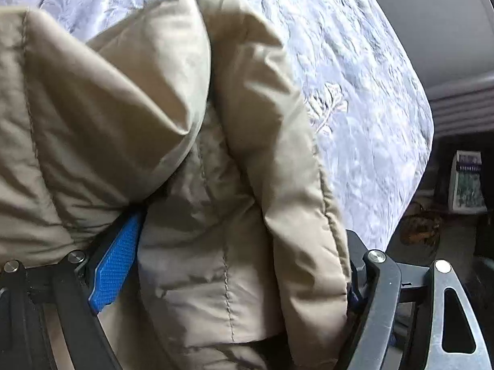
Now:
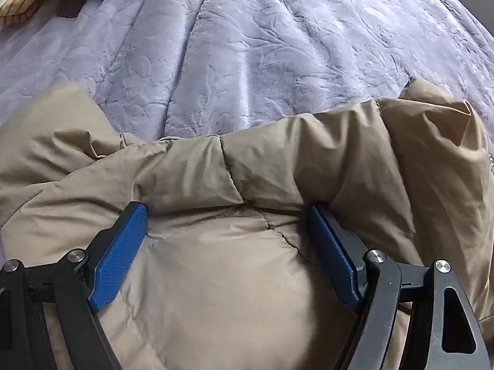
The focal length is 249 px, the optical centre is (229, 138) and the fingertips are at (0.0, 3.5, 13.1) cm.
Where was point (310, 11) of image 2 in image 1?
out of view
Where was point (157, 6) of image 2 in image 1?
out of view
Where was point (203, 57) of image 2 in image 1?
out of view
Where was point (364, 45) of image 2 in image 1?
out of view
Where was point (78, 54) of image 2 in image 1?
out of view
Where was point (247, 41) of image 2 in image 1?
out of view
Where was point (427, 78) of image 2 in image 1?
[281, 5]
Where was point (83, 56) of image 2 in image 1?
out of view
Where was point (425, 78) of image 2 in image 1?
[278, 4]
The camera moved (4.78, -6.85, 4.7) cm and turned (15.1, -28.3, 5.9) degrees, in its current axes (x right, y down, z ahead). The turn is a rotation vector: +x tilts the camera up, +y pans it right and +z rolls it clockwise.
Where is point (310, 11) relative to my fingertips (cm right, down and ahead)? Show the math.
Same point in image 1: out of view, so can't triangulate
Depth ≈ 25.9 cm
Right of the camera ≈ 9.8 cm
Down from the camera ≈ -15.2 cm
Offset = (right, down, depth) − fingertips = (9.8, -15.2, 25.9) − (0.0, 3.5, 13.1) = (9.8, -18.7, 12.8) cm
Between the fingers? no
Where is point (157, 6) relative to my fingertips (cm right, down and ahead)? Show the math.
Same point in image 1: out of view, so can't triangulate
Depth ≈ 25.7 cm
Right of the camera ≈ -8.5 cm
Down from the camera ≈ -15.6 cm
Offset = (right, down, depth) − fingertips = (-8.5, -15.6, 25.7) − (0.0, 3.5, 13.1) = (-8.5, -19.1, 12.6) cm
Between the fingers? no
